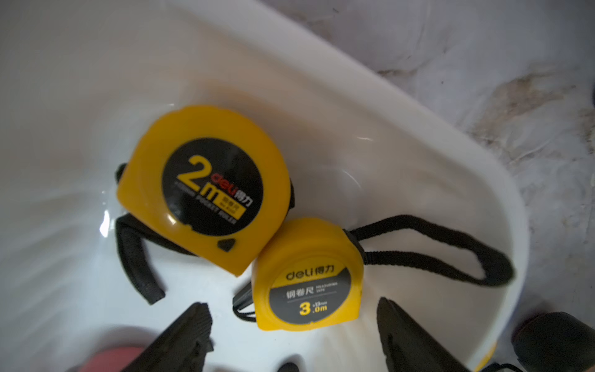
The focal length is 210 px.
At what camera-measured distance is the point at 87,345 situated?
116 mm

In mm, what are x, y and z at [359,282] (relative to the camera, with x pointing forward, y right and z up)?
(100, 31, -40)

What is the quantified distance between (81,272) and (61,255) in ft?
0.038

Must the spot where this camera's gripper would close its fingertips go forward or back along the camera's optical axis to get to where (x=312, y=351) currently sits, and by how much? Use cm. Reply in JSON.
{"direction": "forward", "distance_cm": 5.0}

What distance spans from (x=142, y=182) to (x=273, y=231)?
0.049m

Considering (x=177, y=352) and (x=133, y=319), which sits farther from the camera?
(x=133, y=319)

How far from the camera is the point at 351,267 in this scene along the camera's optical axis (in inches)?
3.80

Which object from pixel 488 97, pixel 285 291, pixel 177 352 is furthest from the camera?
pixel 488 97

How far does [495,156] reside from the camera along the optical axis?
0.126m

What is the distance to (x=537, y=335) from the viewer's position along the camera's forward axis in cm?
17.2

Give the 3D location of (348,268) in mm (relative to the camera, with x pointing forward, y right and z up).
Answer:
(96, 25, -32)

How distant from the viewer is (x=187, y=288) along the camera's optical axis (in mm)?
116

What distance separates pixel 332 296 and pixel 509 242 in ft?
0.225

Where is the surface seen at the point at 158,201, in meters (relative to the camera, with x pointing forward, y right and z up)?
(0.073, -0.047, -0.003)

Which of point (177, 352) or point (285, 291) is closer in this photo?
point (177, 352)

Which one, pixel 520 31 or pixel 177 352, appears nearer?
pixel 177 352

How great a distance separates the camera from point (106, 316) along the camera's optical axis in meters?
0.112

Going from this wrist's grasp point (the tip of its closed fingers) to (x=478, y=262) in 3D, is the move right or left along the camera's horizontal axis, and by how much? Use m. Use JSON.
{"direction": "right", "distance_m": 0.055}

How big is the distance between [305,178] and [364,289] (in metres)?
0.067

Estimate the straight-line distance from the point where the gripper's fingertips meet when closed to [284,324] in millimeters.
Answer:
11

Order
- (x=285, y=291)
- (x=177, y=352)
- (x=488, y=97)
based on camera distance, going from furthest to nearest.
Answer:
(x=488, y=97) → (x=285, y=291) → (x=177, y=352)

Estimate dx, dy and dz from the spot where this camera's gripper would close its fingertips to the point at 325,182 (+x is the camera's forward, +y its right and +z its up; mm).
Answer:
(16, 17, 56)

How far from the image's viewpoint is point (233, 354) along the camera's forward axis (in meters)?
0.135

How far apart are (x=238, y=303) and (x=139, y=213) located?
0.241 ft

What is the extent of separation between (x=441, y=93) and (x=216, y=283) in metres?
0.154

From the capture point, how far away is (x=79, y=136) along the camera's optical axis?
87 mm

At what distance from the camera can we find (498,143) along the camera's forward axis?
12.4 centimetres
